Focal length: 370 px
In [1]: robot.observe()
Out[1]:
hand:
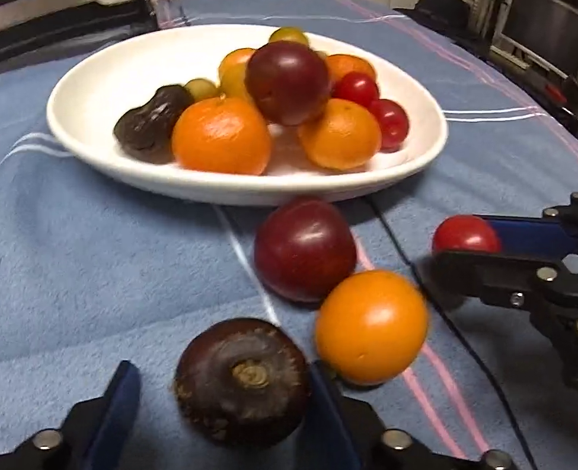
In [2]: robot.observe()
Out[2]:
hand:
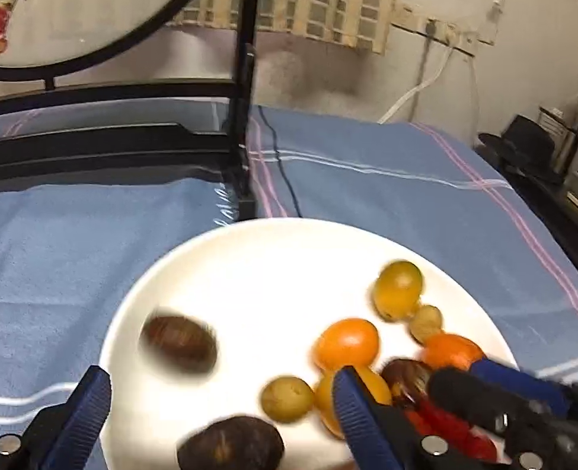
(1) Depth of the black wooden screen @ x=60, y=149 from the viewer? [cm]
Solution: Approx. 27.9 cm
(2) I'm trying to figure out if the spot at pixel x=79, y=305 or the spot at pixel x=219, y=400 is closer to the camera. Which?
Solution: The spot at pixel x=219, y=400
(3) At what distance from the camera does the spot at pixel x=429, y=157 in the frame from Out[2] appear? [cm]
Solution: Approx. 53.0 cm
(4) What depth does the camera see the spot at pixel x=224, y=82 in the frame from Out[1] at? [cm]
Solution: Approx. 20.7 cm
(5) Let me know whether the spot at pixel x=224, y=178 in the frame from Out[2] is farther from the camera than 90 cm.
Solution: Nope
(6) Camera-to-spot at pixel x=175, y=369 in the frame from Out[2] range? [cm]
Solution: Approx. 17.2 cm
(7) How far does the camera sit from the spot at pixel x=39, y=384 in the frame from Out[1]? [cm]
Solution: Approx. 9.8 cm
